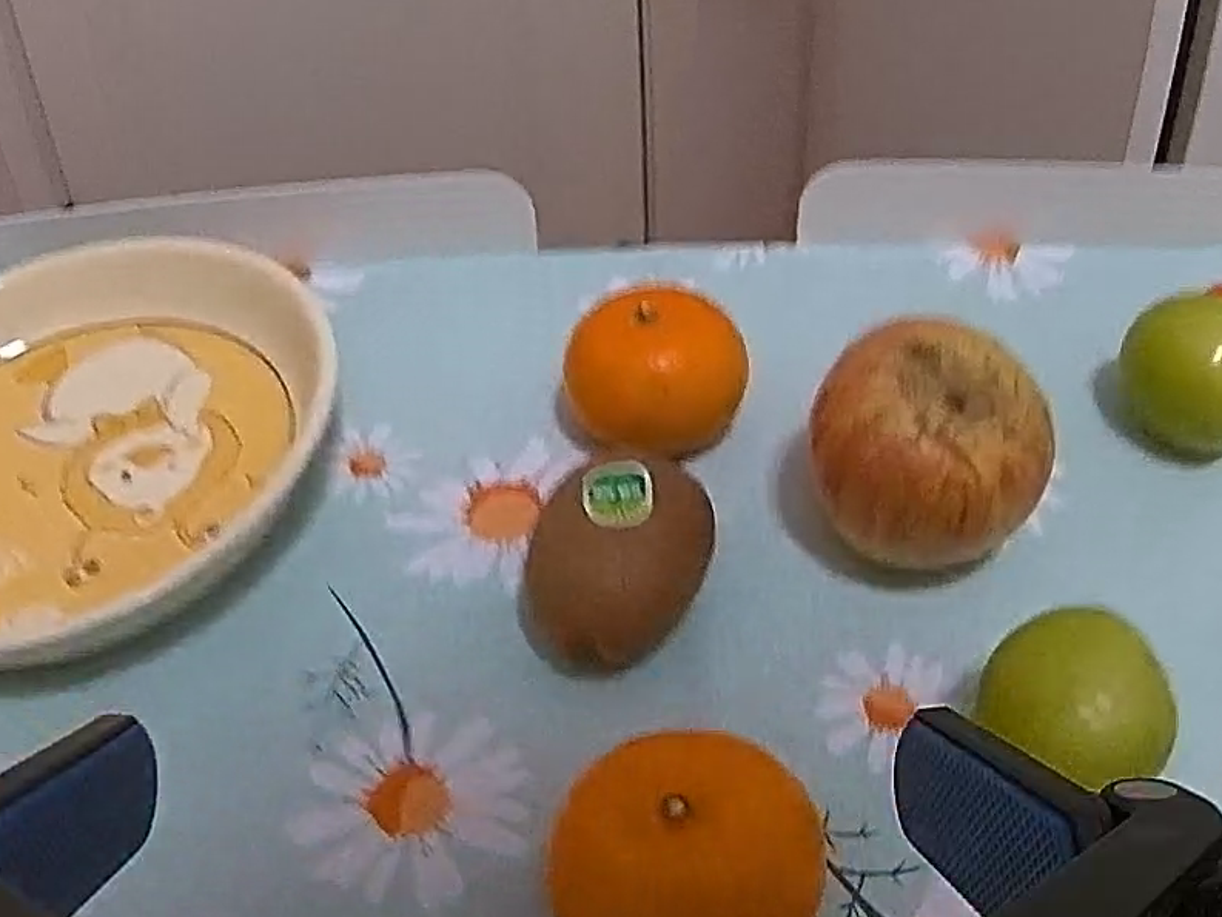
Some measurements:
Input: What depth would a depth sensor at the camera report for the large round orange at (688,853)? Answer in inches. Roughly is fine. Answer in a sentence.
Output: It's about 9 in away.
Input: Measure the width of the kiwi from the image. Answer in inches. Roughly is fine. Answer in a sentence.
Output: I'd put it at 2 in.
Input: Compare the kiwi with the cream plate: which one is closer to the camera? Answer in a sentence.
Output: The kiwi sits closer.
